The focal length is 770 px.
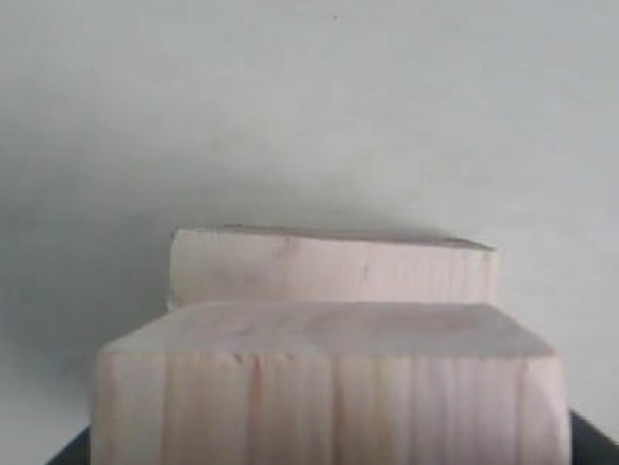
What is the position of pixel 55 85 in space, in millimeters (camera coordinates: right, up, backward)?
(-90, 52, -275)

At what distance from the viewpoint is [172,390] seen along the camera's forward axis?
95 millimetres

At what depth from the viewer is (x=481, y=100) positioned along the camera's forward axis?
0.842 ft

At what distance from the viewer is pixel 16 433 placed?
280 millimetres

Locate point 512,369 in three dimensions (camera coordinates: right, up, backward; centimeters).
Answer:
(2.5, -1.7, -9.4)

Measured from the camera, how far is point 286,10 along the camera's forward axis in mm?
264

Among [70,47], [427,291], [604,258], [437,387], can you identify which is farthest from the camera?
[70,47]

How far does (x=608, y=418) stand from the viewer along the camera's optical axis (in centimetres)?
25.3

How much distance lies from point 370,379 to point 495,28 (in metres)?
0.191

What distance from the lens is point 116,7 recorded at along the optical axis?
0.892ft

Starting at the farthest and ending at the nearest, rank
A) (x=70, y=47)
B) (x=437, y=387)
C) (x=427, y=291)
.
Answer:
(x=70, y=47)
(x=427, y=291)
(x=437, y=387)

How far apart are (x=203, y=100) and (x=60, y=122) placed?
52 millimetres

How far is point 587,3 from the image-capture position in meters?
0.252

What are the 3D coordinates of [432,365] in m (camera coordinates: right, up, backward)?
(0.015, -0.016, -0.093)

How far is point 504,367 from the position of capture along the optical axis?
94 millimetres

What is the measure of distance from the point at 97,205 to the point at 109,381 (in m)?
0.187

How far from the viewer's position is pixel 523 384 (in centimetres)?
9.4

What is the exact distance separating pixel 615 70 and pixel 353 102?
8.5 centimetres

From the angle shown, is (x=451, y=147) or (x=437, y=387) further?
(x=451, y=147)

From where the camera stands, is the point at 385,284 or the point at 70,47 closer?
the point at 385,284

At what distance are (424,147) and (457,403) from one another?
0.175 metres

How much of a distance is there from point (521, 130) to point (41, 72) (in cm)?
16.7
